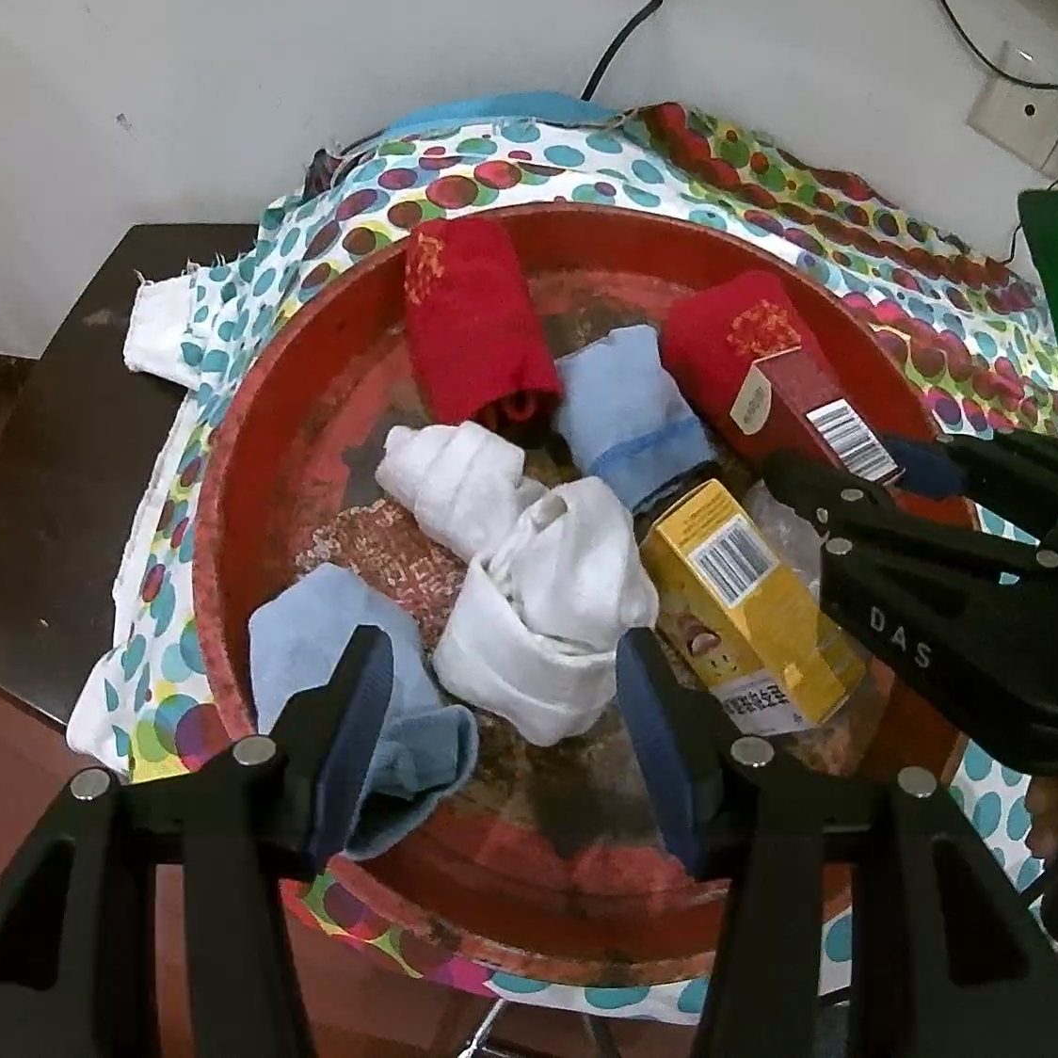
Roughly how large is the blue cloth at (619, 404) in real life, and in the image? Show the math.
True span: about 6.1 cm
Edge pixels: (588, 345), (661, 486)
Span in pixels = sqrt((661 - 588)^2 + (486 - 345)^2) = 159 px
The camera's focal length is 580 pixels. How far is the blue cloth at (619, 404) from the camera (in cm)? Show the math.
Depth = focal length * true span / span in pixels = 580 * 6.1 / 159 = 22.3 cm
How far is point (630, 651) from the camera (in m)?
0.106
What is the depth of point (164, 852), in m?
0.061
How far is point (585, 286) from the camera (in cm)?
29.1
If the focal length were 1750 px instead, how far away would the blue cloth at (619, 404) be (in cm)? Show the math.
Depth = focal length * true span / span in pixels = 1750 * 6.1 / 159 = 67.1 cm
